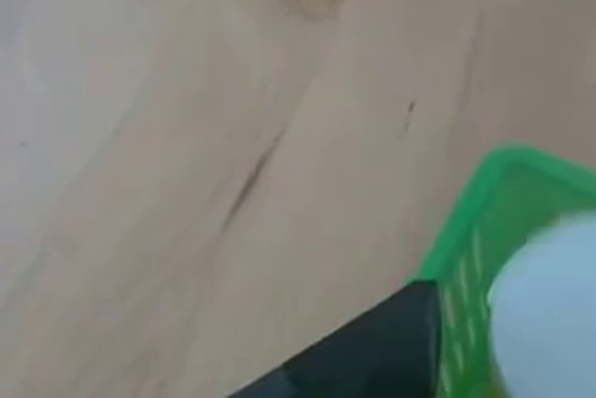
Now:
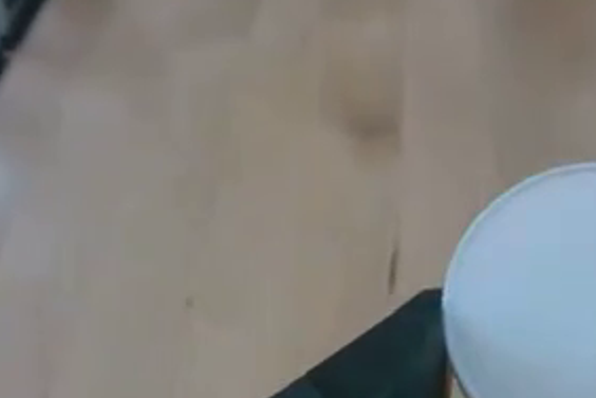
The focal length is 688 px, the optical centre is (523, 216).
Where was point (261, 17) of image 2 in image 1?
out of view
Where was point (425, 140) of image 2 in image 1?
[377, 13]
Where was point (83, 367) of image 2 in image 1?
out of view
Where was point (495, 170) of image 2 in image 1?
[458, 85]
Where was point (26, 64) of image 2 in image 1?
out of view
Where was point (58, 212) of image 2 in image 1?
out of view
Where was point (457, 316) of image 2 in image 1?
moved
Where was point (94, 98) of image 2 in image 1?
out of view
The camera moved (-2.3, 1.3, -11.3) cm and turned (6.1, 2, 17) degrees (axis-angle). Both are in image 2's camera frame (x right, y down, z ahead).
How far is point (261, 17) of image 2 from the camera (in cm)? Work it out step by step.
In image 1: out of view, so can't triangulate
Depth ≈ 42.5 cm
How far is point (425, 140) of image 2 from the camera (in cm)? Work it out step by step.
In image 1: (377, 13)
Lens distortion: small
Without the rotation = (377, 13) rotated by (-6.1, -2, -17) degrees = (314, 142)
Shift in x = 314 − 425 = -111 px
Pixels from centre = 314 − 523 = -209 px
Depth = (focal length × move right − pixels from centre × move ahead) ÷ shift = (688 × (-2.3) − (-209) × (-11.3)) ÷ (-111) = (-1582.4 − 2361.7) ÷ (-111) = -3944.1 ÷ (-111) = 35.5 cm
